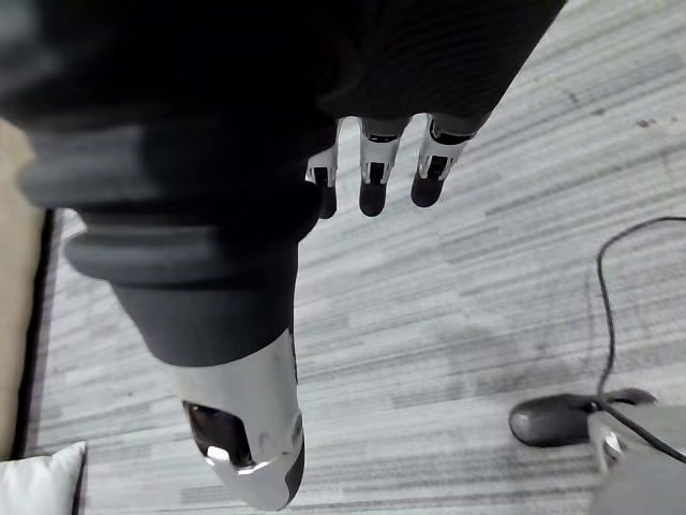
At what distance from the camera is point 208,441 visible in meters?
0.080

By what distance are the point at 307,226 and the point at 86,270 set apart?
42 mm

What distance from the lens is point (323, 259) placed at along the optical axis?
0.757 metres

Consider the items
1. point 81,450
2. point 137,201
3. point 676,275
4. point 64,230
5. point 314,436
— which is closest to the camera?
point 137,201

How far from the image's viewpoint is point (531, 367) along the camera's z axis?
511mm

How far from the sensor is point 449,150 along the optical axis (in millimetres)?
139

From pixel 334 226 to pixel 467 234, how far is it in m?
0.301

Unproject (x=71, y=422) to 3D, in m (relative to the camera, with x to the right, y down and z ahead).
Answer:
(-0.779, 0.450, 0.949)

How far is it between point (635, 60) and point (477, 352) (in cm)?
62.7

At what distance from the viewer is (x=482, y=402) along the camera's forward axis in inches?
20.59

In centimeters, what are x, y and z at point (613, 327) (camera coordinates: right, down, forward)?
(41.6, 8.6, 47.9)

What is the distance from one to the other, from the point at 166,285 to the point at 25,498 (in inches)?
46.15

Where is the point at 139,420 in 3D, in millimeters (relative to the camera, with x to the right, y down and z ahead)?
(-502, 386, 833)

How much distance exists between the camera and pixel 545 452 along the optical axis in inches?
18.55

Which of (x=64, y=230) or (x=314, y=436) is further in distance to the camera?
(x=64, y=230)

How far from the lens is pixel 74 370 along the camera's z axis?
3.405 feet

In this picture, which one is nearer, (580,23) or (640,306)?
(640,306)

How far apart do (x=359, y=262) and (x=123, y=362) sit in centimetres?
76.5

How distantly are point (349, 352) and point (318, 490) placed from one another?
24.8 centimetres

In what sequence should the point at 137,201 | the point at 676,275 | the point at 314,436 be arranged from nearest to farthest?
the point at 137,201, the point at 676,275, the point at 314,436

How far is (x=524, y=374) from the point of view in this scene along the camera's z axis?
512 mm

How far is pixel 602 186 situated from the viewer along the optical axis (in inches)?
21.49

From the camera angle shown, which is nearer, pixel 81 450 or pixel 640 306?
pixel 640 306
